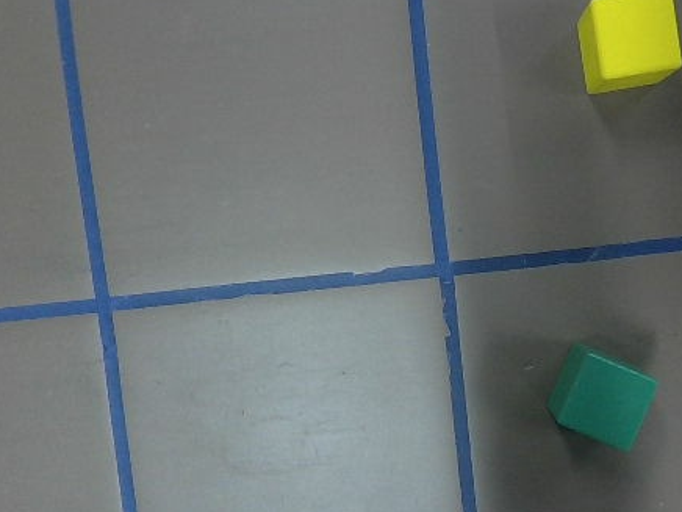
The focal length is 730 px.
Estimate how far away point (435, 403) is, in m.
0.51
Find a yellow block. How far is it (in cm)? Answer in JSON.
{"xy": [632, 38], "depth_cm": 44.5}
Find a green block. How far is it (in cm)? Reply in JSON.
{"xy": [604, 396], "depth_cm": 46.0}
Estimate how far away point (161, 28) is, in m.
0.50
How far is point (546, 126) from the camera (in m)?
0.50
